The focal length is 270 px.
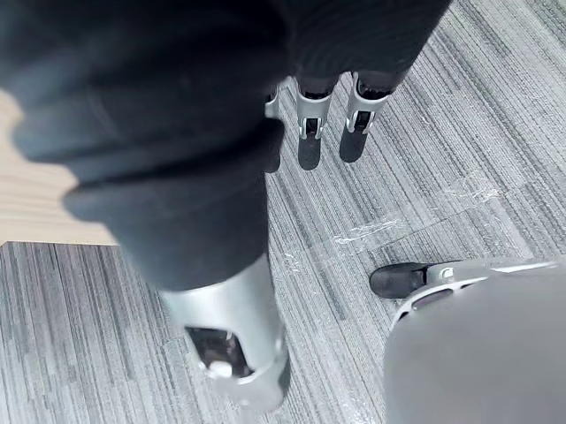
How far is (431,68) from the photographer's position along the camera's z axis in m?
0.585

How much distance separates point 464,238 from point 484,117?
0.249 meters

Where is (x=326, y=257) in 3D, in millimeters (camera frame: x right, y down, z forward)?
(115, 80, 609)

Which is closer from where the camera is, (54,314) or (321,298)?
(321,298)

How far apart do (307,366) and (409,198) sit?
429 mm

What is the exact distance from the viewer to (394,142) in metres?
0.590

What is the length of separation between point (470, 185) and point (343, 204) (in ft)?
0.811

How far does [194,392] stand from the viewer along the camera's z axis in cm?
68.1

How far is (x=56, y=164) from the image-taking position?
54 millimetres

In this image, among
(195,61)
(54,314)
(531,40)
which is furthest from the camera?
(54,314)

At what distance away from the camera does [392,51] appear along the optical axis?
6.9 cm

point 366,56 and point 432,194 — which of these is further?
point 432,194

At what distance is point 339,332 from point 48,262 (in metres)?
1.024

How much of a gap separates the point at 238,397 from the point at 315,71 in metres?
0.101

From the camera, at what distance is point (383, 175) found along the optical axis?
23.17 inches

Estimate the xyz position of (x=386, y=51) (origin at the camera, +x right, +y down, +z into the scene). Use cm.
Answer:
(2.8, -4.4, 6.9)

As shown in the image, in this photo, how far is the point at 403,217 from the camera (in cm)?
56.5

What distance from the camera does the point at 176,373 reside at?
0.704m

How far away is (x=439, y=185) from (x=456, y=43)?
0.316 m

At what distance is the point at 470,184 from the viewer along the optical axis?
535 mm

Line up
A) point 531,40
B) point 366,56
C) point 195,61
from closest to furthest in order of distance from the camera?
point 195,61
point 366,56
point 531,40

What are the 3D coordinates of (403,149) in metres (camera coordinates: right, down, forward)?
(0.277, -0.157, 0.582)

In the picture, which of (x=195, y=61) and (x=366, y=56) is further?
(x=366, y=56)
